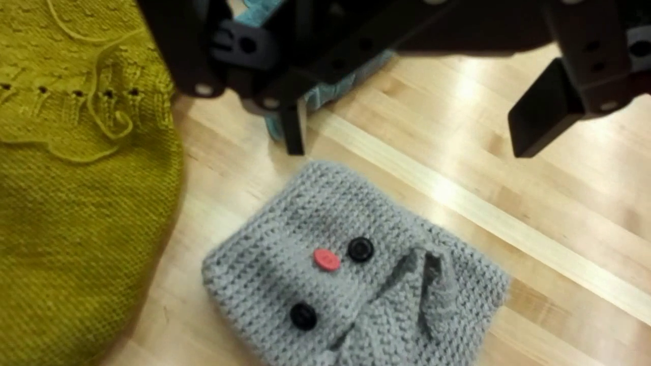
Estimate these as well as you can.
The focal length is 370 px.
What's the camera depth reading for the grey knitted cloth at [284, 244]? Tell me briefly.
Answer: Somewhere near 216mm.
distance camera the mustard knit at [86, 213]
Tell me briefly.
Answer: About 216mm from the camera.
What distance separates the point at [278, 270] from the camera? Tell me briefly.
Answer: 209mm or so.
